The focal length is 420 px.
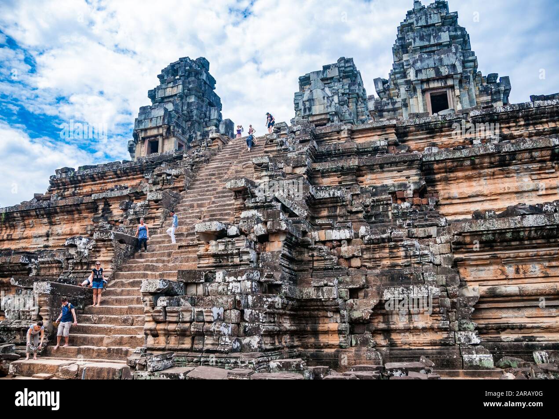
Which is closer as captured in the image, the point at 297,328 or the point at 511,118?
the point at 297,328

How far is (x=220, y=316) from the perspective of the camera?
6.02 metres

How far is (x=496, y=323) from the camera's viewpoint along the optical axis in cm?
730

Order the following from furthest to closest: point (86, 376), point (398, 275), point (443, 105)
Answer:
point (443, 105) → point (398, 275) → point (86, 376)

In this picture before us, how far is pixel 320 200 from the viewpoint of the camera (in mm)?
9142

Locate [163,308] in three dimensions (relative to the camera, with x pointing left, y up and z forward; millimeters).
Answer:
(1743, -1498, 6298)

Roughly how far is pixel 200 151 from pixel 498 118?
1056 centimetres

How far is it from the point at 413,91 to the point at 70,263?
1596 centimetres

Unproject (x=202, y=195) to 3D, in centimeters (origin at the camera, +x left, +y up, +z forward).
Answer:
(228, 40, 1231)

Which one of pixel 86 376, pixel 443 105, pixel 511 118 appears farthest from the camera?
pixel 443 105

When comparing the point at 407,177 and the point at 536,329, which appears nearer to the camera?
the point at 536,329

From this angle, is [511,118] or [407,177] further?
[511,118]

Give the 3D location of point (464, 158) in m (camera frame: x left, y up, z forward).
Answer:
(-4.49, 1.25, 10.18)

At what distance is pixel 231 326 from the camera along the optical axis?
591cm

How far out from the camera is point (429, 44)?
812 inches

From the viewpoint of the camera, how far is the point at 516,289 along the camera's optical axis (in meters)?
7.28

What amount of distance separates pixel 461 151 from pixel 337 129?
4.73m

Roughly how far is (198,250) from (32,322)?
11.1 feet

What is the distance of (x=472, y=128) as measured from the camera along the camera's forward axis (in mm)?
12705

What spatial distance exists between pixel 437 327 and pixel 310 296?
2.11m

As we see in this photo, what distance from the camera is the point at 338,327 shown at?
6.87 meters

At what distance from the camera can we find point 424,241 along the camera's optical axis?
26.0 feet

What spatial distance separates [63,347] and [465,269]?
7349 millimetres
